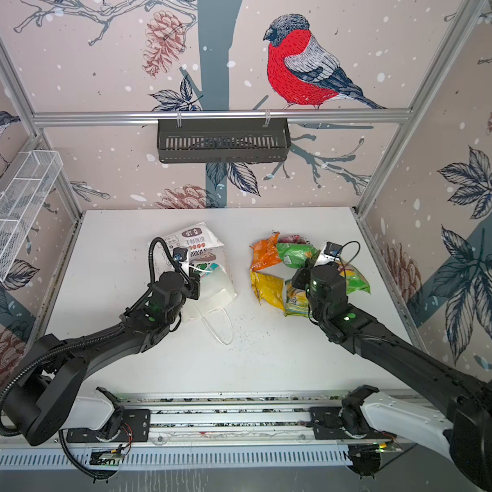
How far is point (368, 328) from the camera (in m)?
0.577
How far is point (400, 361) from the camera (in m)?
0.501
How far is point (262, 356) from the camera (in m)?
0.859
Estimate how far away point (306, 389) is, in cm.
80.6
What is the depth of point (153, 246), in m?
0.624
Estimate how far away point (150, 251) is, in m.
0.620
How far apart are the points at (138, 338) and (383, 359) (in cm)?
45.1
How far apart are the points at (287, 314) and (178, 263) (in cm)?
41.5
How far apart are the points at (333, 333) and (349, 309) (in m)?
0.075
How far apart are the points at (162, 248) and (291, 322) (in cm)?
49.5
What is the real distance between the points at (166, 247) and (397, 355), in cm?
48.6
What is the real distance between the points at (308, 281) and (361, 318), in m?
0.147
